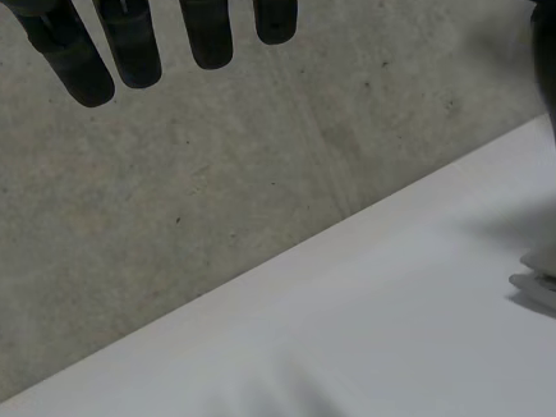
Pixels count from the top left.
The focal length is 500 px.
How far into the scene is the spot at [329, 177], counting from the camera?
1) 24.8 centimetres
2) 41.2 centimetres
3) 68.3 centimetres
3) 68.3 centimetres
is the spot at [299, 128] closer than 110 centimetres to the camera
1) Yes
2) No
1) Yes
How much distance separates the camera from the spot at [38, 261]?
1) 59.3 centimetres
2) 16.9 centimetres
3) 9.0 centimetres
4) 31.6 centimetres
1) 59.3 centimetres
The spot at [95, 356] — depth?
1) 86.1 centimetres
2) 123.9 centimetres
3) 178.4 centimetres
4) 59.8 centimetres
4) 59.8 centimetres
